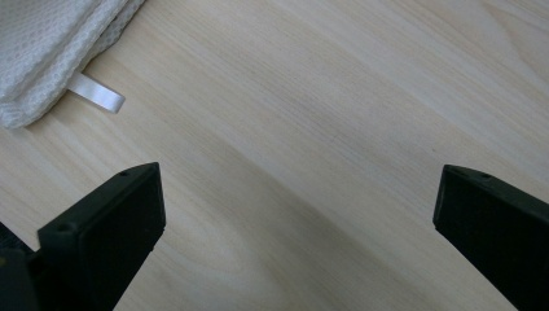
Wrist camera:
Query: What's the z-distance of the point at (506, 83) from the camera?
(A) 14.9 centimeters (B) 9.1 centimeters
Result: (A)
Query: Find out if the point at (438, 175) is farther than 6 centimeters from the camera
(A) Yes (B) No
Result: (A)
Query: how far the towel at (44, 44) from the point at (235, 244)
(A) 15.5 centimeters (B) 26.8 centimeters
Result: (A)
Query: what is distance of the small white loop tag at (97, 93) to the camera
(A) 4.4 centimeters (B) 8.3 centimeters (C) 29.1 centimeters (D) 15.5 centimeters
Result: (D)
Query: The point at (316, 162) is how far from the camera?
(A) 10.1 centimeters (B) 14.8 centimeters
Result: (B)
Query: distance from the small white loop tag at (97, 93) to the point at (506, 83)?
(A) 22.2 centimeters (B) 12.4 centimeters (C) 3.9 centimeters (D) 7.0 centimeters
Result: (A)
